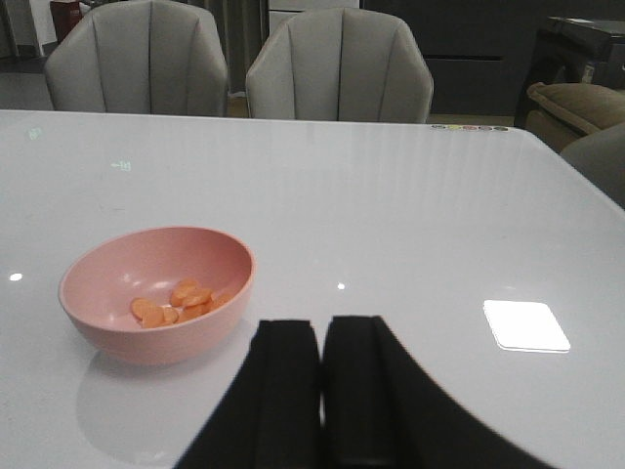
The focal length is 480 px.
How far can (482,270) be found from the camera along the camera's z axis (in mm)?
469

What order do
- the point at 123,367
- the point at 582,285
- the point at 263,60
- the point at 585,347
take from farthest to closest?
the point at 263,60
the point at 582,285
the point at 585,347
the point at 123,367

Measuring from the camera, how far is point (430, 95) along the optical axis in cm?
118.5

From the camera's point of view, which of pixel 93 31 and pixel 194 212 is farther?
pixel 93 31

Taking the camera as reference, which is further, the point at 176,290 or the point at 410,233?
the point at 410,233

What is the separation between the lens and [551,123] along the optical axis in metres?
1.481

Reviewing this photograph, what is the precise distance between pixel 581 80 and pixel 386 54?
0.829 m

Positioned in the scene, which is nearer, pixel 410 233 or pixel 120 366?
pixel 120 366

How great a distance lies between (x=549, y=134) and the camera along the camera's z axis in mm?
1486

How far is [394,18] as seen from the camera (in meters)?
1.270

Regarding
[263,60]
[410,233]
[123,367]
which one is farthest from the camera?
[263,60]

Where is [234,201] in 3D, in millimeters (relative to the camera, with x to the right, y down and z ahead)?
(-92, -26, 589)

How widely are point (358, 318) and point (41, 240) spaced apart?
1.577 ft

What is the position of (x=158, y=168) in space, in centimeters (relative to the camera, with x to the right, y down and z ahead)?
(-21.2, -7.7, 67.5)

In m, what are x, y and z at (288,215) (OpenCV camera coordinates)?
(-0.025, -0.009, 0.561)

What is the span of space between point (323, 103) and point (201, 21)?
1.270 ft

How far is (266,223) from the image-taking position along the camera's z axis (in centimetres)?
54.3

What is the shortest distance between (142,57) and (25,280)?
105.7 cm

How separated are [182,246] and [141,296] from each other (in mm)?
52

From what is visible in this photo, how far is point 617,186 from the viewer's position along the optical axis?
67.5 cm

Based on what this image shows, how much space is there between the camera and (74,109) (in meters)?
1.290

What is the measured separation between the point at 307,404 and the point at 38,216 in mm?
552

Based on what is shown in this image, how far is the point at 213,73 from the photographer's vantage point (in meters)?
1.241
